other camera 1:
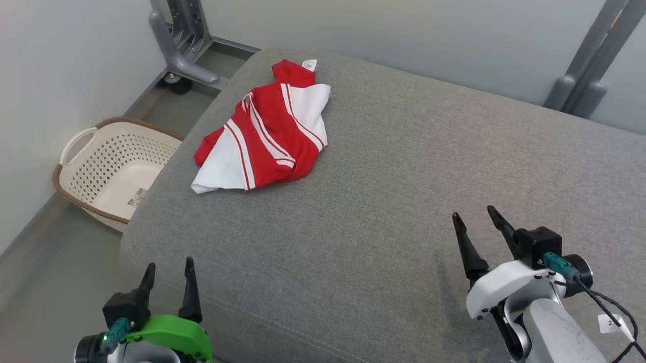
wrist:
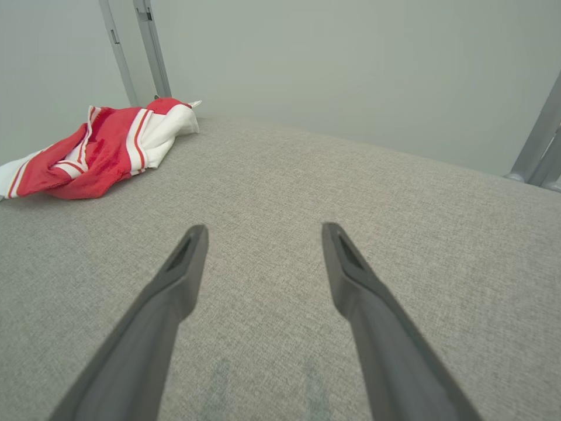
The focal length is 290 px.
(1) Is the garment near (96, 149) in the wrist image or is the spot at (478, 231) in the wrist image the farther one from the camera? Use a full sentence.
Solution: Checking the garment near (96, 149) in the wrist image against the spot at (478, 231) in the wrist image, the farther from the camera turns out to be the garment near (96, 149) in the wrist image.
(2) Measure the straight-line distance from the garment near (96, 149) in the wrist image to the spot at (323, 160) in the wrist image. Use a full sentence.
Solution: The vector from the garment near (96, 149) in the wrist image to the spot at (323, 160) in the wrist image has a length of 26.4cm.
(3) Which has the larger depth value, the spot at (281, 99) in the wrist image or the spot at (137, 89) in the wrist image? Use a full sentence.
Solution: Of the spot at (281, 99) in the wrist image and the spot at (137, 89) in the wrist image, the more distant from the viewpoint is the spot at (137, 89) in the wrist image.
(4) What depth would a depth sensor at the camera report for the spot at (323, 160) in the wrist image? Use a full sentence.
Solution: The camera sees the spot at (323, 160) in the wrist image at a depth of 33.7cm.
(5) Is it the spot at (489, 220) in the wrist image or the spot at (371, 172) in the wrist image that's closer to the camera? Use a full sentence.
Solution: Of the spot at (489, 220) in the wrist image and the spot at (371, 172) in the wrist image, nearest the camera position is the spot at (489, 220) in the wrist image.
